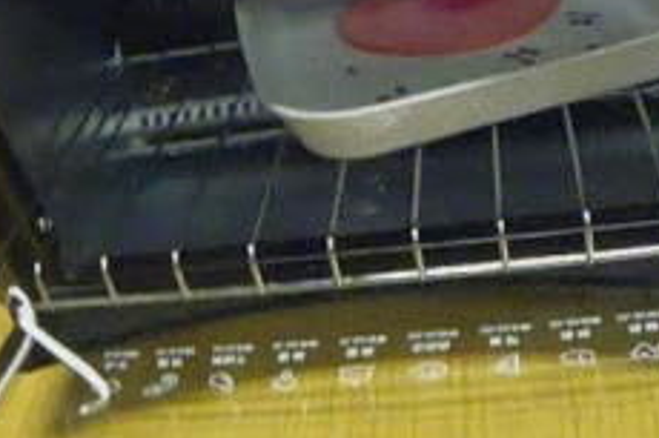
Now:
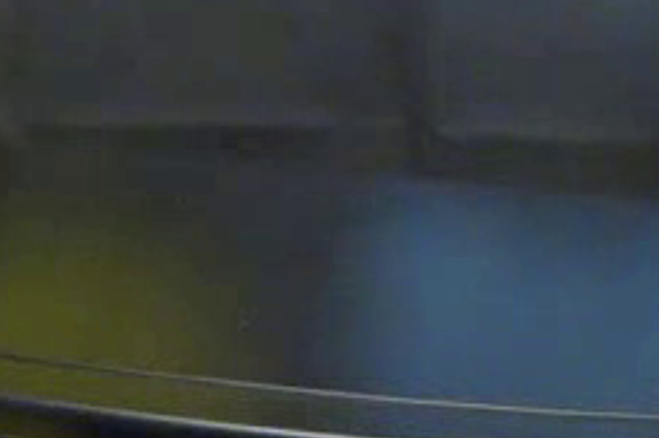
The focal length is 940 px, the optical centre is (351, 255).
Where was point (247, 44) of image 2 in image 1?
out of view
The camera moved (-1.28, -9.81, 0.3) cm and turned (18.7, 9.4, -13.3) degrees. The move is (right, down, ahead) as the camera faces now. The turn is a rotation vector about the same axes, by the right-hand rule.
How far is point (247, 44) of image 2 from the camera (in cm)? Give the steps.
In image 1: out of view, so can't triangulate
Depth by eye ≈ 65.1 cm
